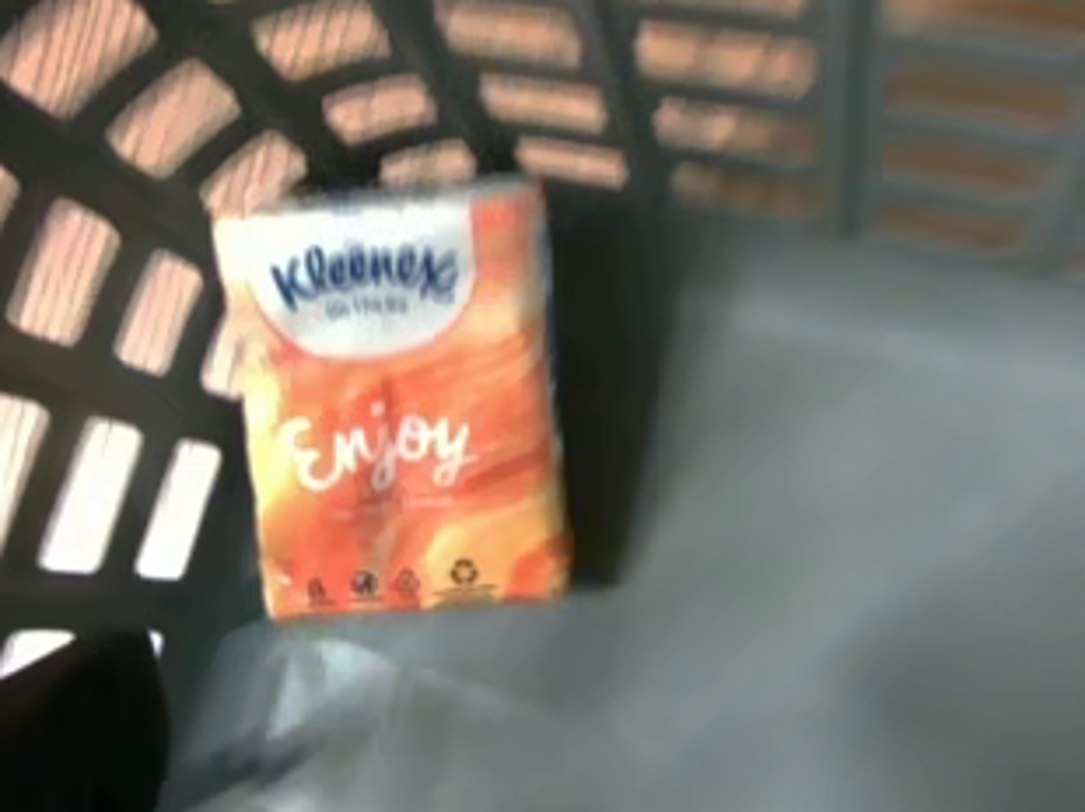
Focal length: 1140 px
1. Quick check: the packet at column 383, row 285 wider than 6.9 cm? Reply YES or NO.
NO
